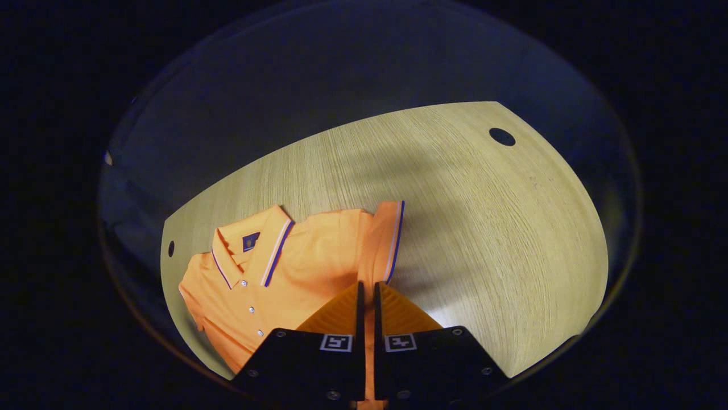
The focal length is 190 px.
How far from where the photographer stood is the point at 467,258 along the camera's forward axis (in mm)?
172

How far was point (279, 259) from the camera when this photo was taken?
207mm

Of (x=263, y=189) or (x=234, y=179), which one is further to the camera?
(x=234, y=179)

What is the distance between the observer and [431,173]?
23.1 cm

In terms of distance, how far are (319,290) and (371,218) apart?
11.1 centimetres

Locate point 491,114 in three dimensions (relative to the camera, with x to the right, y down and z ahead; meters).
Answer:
(0.284, -0.243, 0.277)

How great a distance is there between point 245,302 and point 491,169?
1.351 ft

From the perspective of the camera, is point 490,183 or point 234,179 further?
point 234,179

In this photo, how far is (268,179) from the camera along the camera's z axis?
0.928ft

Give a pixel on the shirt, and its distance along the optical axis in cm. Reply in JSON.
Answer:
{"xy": [273, 285], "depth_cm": 19.0}

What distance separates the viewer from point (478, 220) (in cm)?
18.9

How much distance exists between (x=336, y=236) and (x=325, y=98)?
234mm

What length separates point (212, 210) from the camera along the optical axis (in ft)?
0.921

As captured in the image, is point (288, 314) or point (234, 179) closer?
point (288, 314)

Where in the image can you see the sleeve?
(387, 239)

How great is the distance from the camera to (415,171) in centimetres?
23.7

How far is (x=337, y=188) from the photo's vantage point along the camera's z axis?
24.6 centimetres

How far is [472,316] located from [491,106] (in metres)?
0.480

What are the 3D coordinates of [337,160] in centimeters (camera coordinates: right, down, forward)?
(-4.2, -8.8, 27.1)
